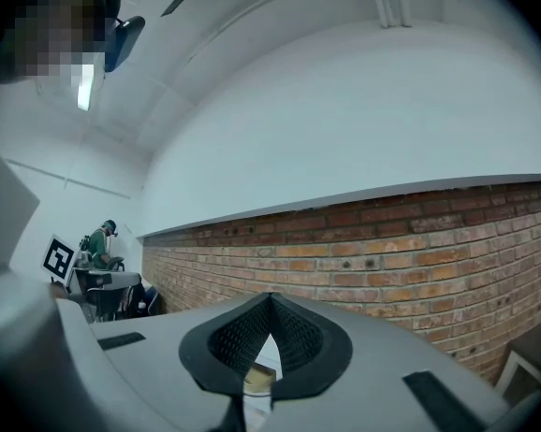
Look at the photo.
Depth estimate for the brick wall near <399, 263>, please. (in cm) 38.0 cm
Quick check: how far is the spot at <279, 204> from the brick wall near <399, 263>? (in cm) 49.8 cm
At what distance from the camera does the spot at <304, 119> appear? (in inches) 21.9 in
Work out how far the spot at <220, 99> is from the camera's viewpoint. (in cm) 114.3 cm
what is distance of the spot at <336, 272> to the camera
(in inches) 19.5 in
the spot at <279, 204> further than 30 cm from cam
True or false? true
